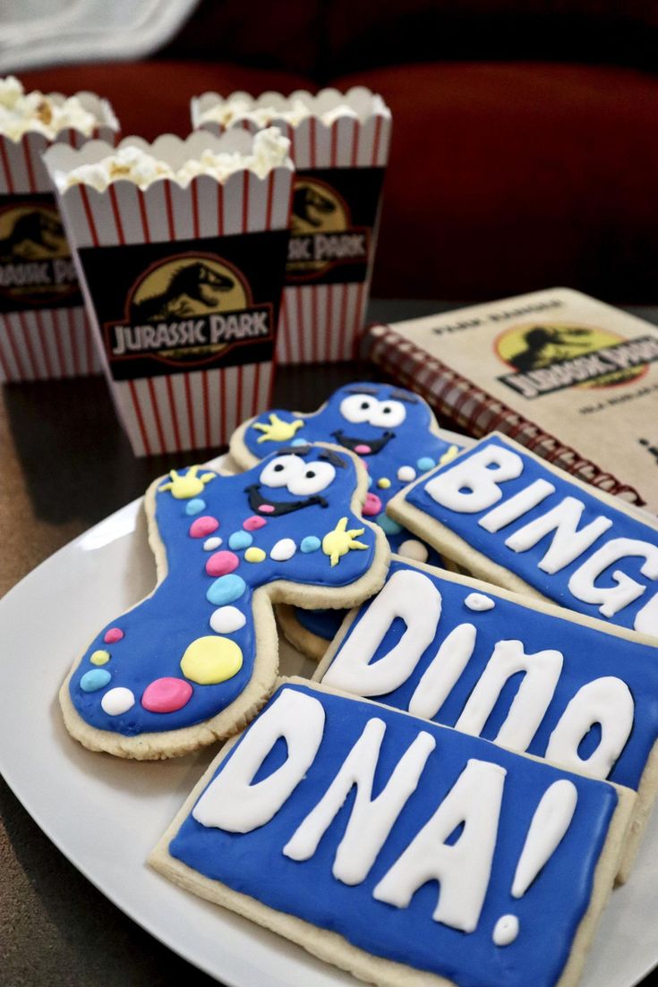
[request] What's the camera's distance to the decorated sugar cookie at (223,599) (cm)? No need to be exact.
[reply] 39
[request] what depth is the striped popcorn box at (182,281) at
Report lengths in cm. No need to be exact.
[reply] 46
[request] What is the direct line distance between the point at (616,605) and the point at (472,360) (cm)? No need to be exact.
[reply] 17
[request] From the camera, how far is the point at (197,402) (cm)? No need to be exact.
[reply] 50
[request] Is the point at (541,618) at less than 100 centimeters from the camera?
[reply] Yes
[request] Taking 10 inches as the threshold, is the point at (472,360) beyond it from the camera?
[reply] Yes
